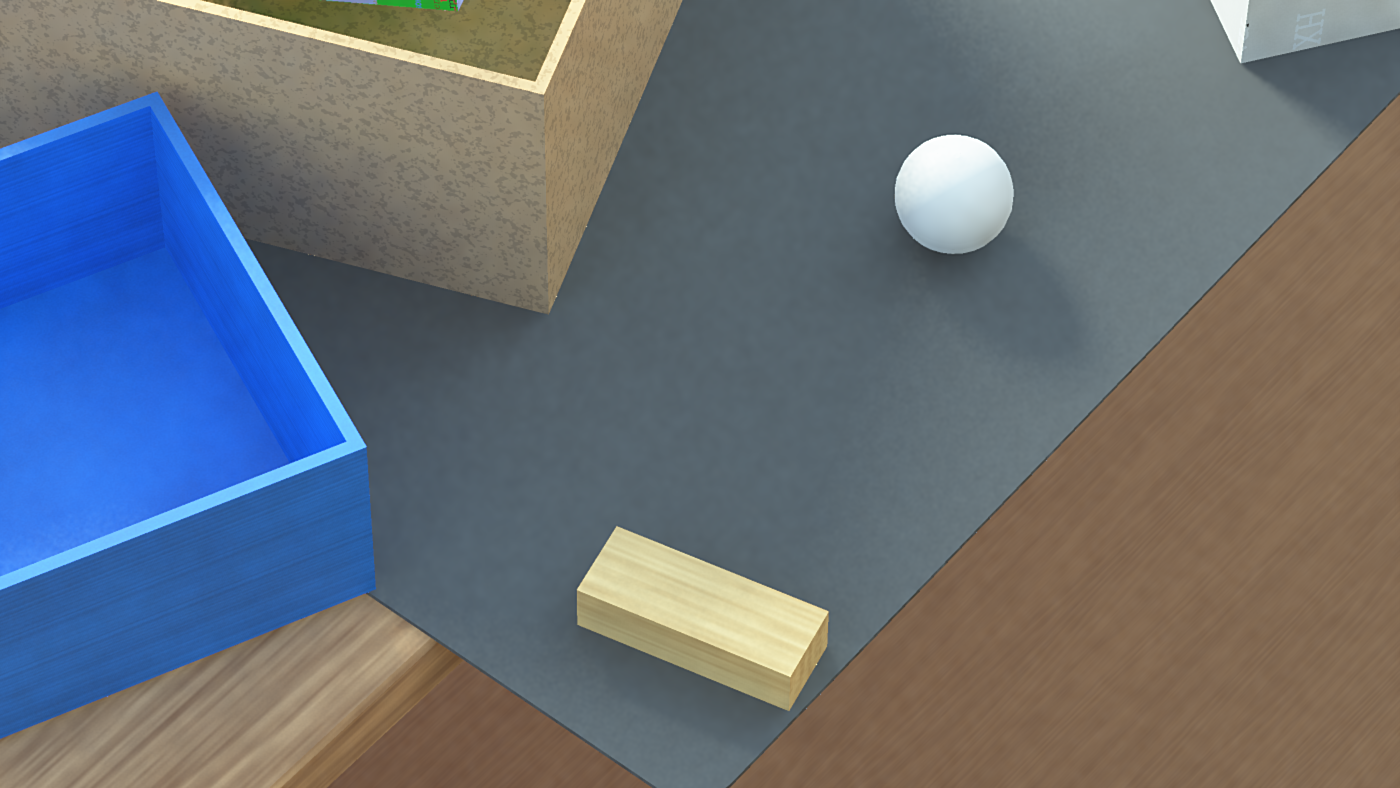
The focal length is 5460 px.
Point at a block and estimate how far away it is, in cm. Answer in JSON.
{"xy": [702, 618], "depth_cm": 185.3}
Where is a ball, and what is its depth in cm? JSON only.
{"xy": [954, 194], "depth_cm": 194.7}
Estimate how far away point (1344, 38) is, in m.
2.04
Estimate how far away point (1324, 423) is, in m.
2.73
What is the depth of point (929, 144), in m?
1.96
